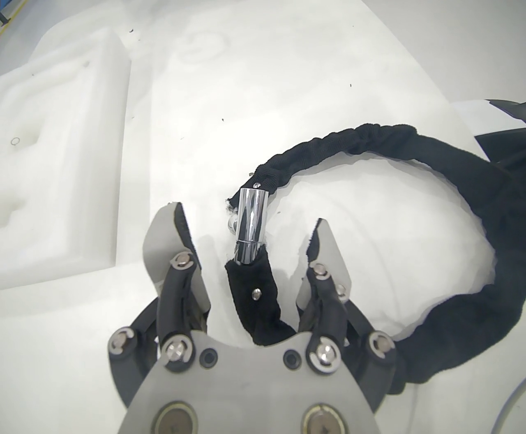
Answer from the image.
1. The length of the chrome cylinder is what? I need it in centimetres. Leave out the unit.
4.5
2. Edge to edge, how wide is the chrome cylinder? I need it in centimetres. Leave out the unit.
1.7
